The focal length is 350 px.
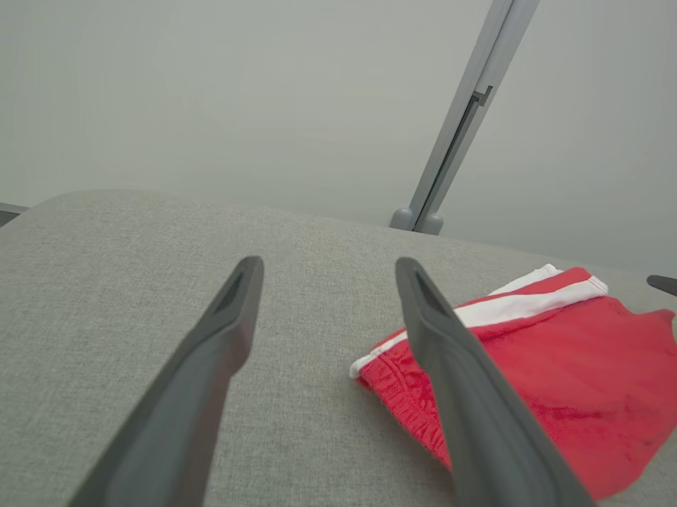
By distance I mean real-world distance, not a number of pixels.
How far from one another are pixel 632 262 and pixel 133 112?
113.0 cm

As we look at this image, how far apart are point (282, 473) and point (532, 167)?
70.5cm

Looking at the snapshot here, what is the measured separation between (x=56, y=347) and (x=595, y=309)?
42.3cm

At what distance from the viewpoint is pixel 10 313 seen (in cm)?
23.0

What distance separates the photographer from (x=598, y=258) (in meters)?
0.806

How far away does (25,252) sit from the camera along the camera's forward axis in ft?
0.916

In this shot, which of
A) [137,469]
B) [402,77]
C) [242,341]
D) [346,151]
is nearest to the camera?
[137,469]

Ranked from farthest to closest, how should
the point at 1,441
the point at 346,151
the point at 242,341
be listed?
the point at 346,151 → the point at 1,441 → the point at 242,341

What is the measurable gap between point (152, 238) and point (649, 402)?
410 mm

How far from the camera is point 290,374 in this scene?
230 mm

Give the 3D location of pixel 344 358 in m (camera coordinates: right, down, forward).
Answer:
(0.004, 0.075, 0.247)

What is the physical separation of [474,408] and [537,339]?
0.261 metres

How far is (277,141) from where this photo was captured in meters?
0.648

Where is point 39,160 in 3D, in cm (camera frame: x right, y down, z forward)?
(-60.1, -18.6, 67.4)

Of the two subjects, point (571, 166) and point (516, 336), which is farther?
point (571, 166)

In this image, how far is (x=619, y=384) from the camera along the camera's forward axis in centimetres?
24.1

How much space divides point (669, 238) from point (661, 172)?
7.60 inches

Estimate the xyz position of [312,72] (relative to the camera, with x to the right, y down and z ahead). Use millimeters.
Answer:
(-44, -305, 574)

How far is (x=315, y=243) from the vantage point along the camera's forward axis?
1.170 feet

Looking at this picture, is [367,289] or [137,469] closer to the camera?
[137,469]

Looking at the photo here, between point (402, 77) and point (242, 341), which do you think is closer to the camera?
point (242, 341)

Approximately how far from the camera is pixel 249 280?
0.094 meters

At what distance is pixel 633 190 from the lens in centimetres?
70.1
